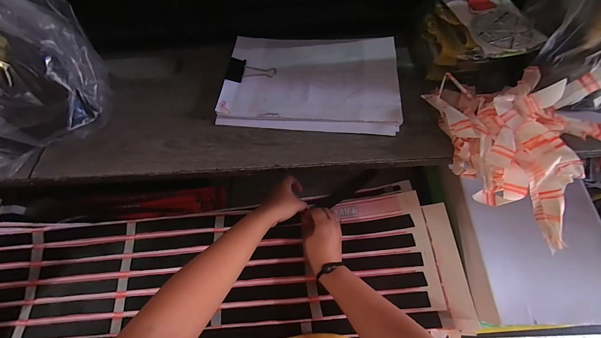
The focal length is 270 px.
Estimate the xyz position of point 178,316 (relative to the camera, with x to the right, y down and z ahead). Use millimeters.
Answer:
(-143, 172, 311)

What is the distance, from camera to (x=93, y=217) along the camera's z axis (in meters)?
0.564

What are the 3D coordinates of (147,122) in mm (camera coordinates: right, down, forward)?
(-194, -59, 335)

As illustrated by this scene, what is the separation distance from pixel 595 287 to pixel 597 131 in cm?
28.7

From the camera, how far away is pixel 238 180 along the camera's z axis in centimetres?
59.8

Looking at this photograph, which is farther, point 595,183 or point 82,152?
point 595,183

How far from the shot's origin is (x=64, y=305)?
50.8 cm

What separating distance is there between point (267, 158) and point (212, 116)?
3.64 inches

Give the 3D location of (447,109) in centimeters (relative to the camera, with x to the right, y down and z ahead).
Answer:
(15.2, -6.2, 27.6)

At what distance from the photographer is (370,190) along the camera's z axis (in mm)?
573

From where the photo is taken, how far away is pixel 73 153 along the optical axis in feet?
1.027

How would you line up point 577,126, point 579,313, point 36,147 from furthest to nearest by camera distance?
1. point 579,313
2. point 36,147
3. point 577,126

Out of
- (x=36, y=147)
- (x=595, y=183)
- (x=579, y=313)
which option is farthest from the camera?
(x=595, y=183)

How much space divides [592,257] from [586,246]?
0.053 ft

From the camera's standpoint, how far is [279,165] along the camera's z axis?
0.963 feet

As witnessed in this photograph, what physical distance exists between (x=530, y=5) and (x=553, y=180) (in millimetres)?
204

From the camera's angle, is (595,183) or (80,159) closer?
(80,159)

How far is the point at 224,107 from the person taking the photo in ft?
1.040

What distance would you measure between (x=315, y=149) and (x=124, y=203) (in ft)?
1.555

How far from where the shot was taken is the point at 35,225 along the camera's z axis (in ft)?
1.841

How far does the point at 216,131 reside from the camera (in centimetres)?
31.9

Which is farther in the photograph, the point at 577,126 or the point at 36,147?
the point at 36,147

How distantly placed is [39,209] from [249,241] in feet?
1.847
